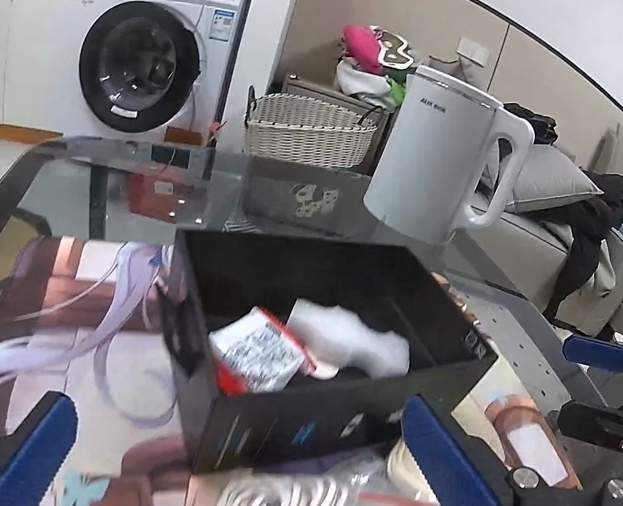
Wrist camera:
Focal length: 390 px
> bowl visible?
no
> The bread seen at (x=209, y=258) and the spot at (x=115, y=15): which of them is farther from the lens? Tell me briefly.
I don't see any bread in this image.
